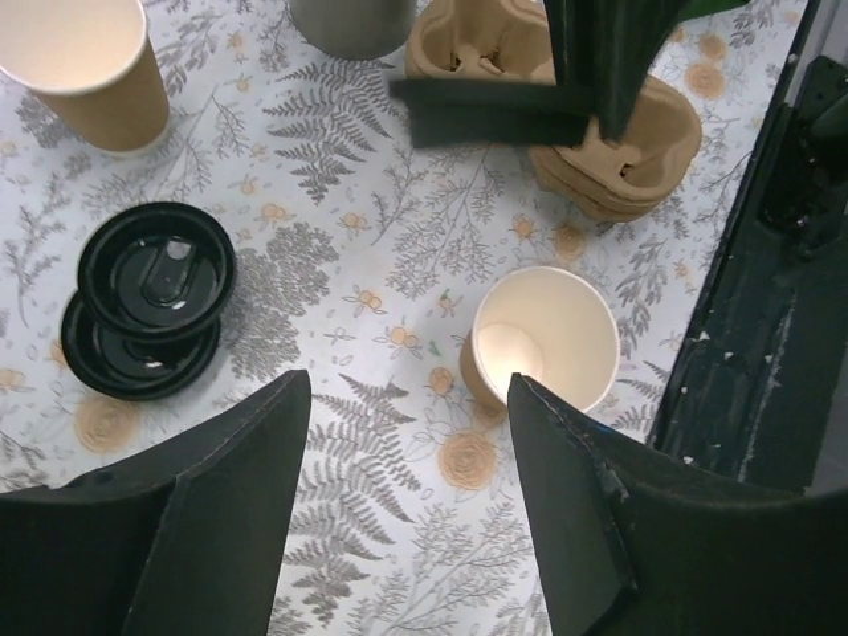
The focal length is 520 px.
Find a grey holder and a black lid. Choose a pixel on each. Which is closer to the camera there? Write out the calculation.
Grey holder: at (351, 29), depth ≈ 39.2 cm
Black lid: at (137, 371), depth ≈ 31.9 cm
Depths: 31.9 < 39.2
Answer: black lid
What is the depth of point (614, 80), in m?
0.166
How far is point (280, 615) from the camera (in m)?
0.319
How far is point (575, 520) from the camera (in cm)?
9.1
